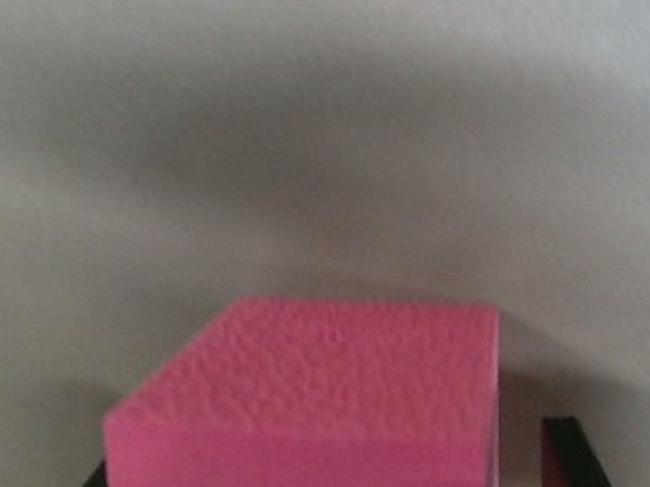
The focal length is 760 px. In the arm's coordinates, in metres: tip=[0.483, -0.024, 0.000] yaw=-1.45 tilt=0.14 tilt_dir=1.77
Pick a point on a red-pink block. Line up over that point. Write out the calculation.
Red-pink block: pixel (315, 458)
Where the gripper would land: (357, 440)
Offset right in the image: about 0.004 m
Offset up in the image: about 0.024 m (measured in the arm's xy plane; from this camera angle, the point appears below the landing spot)
Image right, in the arm's axes = (cos(yaw), sin(yaw)) = (cos(-1.45), sin(-1.45)) = (0.121, -0.993)
Image up, in the arm's axes = (-sin(yaw), cos(yaw)) = (0.993, 0.121)
Move = offset right * image right + offset up * image up = 0.004 * (0.121, -0.993) + 0.024 * (0.993, 0.121) = (0.024, -0.001) m
Target = tip + move = (0.483, -0.024) + (0.024, -0.001) = (0.507, -0.025) m
Distance to move = sqrt(0.024^2 + (-0.001)^2) = 0.024 m
Lined up before moving (within 0.02 m)? 0.024 >= 0.02, so no
